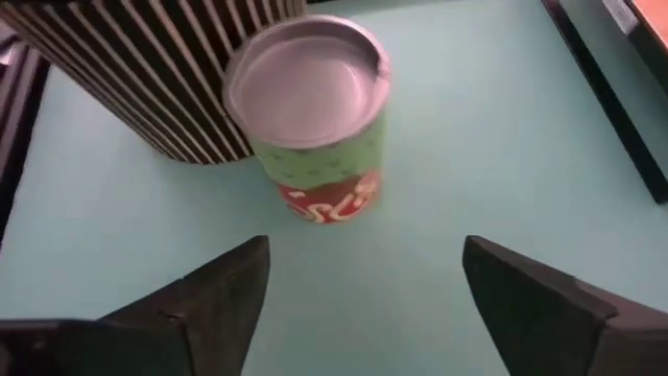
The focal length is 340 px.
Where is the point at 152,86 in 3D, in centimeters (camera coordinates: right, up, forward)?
(-7.8, 4.4, 14.2)

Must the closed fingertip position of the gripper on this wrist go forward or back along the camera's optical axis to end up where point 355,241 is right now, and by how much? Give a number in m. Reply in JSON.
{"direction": "forward", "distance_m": 0.073}

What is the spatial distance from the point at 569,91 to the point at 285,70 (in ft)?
0.617

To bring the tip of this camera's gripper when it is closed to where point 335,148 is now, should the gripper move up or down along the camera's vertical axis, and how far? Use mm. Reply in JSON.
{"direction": "up", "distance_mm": 33}

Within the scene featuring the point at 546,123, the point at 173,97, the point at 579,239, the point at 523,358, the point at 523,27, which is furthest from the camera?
the point at 523,27

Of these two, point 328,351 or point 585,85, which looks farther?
point 585,85

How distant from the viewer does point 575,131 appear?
7.85 inches

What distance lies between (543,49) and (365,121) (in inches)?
7.32

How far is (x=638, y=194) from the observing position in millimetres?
182

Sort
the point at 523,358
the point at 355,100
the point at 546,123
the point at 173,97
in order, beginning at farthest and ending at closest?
the point at 546,123, the point at 173,97, the point at 355,100, the point at 523,358

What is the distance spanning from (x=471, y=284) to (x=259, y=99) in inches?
3.62

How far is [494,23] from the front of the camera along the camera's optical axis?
0.237m

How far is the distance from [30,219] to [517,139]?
11.65 inches

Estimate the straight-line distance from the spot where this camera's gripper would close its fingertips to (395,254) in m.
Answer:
0.073

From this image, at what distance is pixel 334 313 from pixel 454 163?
0.353 feet

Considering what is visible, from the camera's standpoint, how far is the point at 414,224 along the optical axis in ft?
0.603

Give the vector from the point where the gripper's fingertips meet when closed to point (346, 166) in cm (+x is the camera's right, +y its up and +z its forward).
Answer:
(-0.7, 2.8, 1.9)

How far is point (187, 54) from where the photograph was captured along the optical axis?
0.435 feet

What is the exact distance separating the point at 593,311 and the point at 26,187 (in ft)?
0.939

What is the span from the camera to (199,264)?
18.2cm

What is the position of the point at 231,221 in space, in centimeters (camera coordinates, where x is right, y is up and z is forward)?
(-6.0, -1.8, 19.2)

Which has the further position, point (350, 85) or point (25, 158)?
point (25, 158)

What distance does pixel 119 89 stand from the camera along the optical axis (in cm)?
14.3

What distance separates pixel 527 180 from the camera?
19.0 cm

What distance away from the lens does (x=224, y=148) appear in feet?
0.641

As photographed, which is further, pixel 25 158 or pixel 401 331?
pixel 25 158

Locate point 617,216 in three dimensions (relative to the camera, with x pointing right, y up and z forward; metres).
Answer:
(0.149, -0.014, 0.178)
